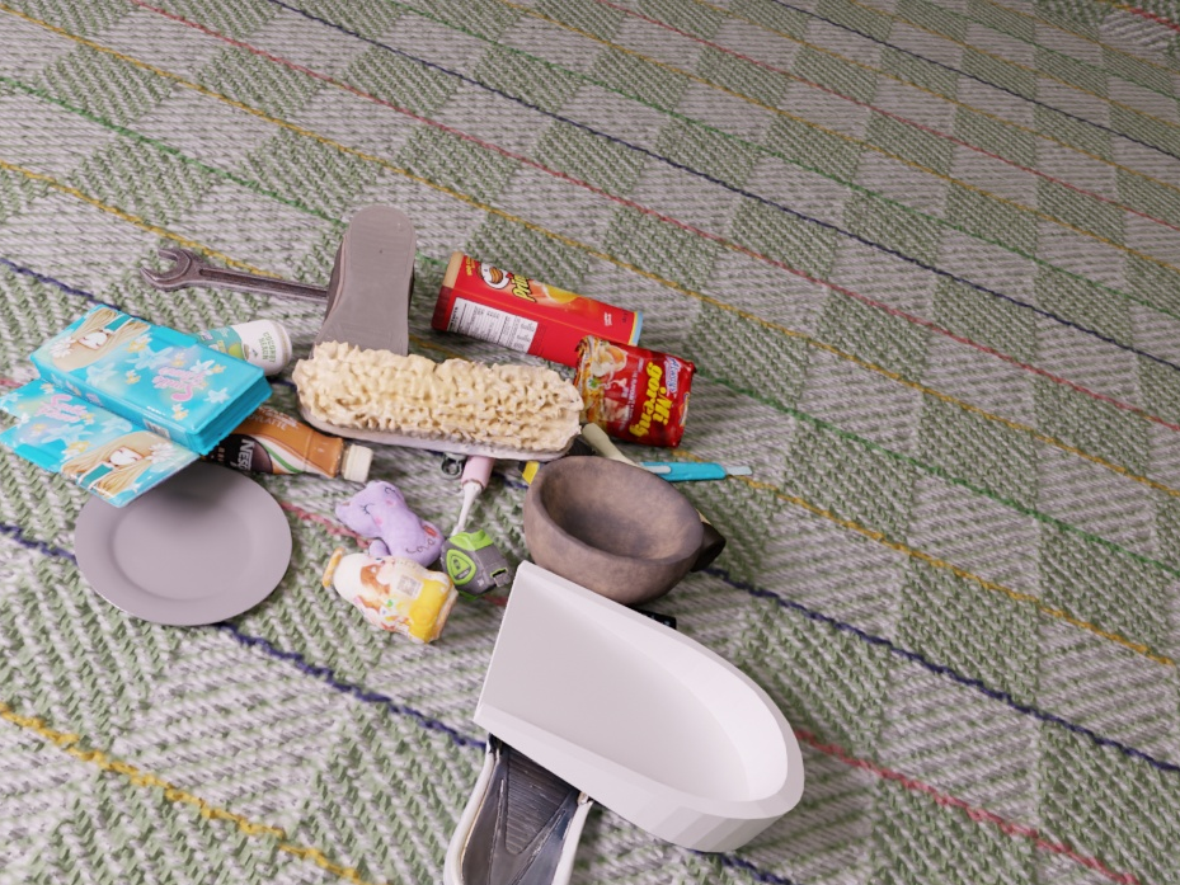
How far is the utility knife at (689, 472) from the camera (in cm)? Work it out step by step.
Edge pixels: (645, 469), (751, 469)
Physical span parallel to the image plane ≈ 11.0 cm
Apparent span = 751 - 645 = 106 px
Focal length ≈ 1170 px
Distance = focal length × physical span / apparent span = 1170 × 11.0 / 106 = 121.4 cm
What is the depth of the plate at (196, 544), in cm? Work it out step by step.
Edge pixels: (74, 544), (292, 544)
Physical span parallel to the image plane ≈ 18.4 cm
Apparent span = 292 - 74 = 218 px
Distance = focal length × physical span / apparent span = 1170 × 18.4 / 218 = 98.8 cm
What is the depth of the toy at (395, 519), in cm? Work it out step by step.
Edge pixels: (357, 492), (429, 566)
Physical span parallel to the image plane ≈ 9.2 cm
Apparent span = √((429 - 357)² + (566 - 492)²) = 103 px
Distance = focal length × physical span / apparent span = 1170 × 9.2 / 103 = 104.5 cm
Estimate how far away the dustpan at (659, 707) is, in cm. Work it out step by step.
Edge pixels: (499, 630), (795, 807)
Physical span parallel to the image plane ≈ 26.9 cm
Apparent span = √((795 - 499)² + (807 - 630)²) = 345 px
Distance = focal length × physical span / apparent span = 1170 × 26.9 / 345 = 91.2 cm
